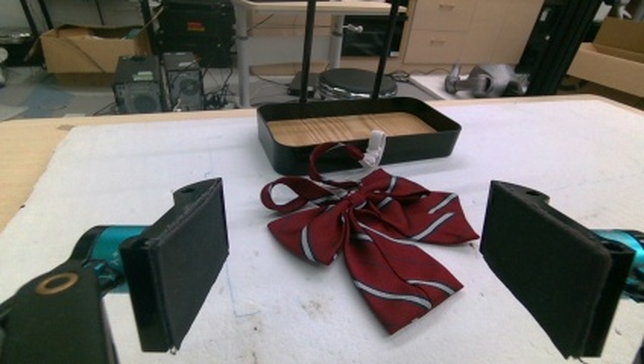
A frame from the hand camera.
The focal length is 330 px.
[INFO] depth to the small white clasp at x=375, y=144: 291 mm
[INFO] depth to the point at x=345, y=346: 170 mm
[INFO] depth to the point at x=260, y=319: 178 mm
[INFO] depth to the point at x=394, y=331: 176 mm
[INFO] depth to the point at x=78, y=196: 246 mm
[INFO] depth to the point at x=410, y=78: 2820 mm
